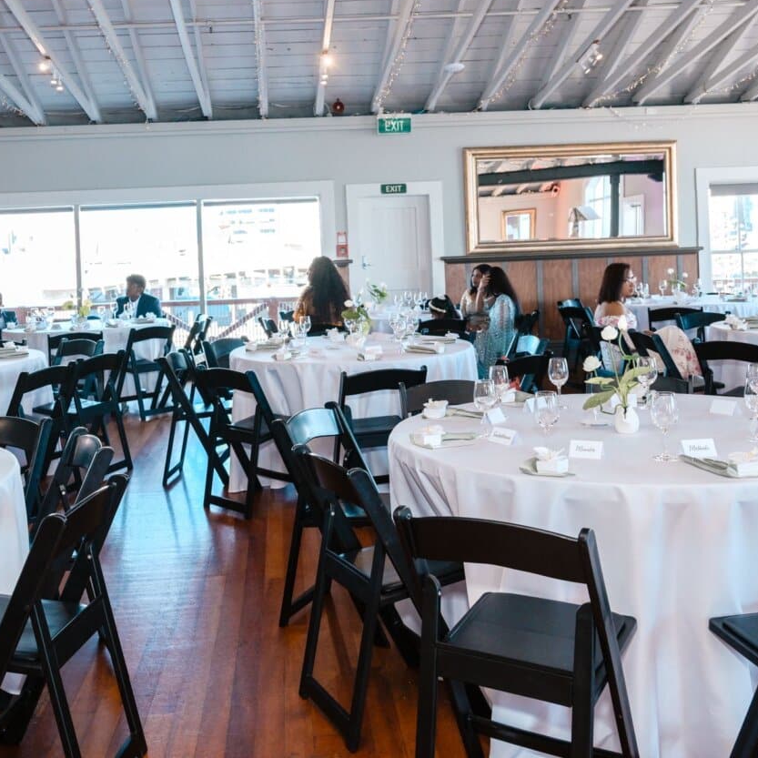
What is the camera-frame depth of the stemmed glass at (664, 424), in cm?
260.2
